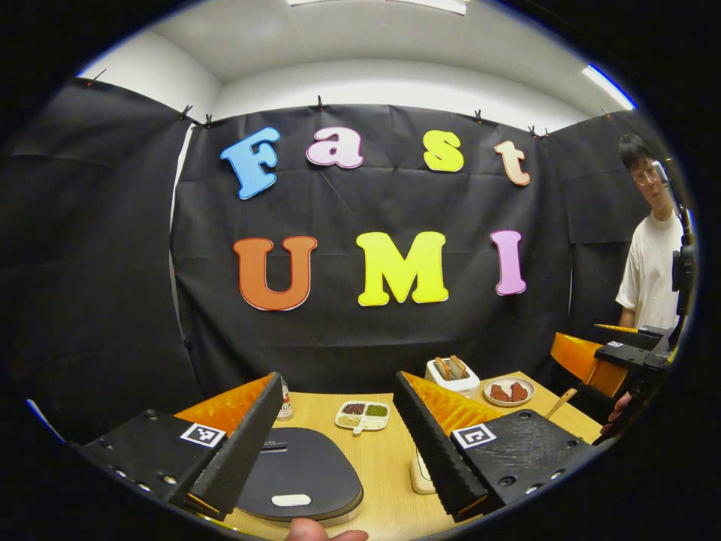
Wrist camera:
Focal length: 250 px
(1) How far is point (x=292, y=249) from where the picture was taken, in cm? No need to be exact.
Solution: 82 centimetres
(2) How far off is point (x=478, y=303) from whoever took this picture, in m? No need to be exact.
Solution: 0.80 metres
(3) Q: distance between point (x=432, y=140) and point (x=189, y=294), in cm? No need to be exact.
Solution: 119 centimetres
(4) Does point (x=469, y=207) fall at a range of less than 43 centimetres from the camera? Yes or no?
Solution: No
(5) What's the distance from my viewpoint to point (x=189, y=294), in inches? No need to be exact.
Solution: 29 inches
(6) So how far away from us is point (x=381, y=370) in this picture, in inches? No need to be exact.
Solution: 31 inches
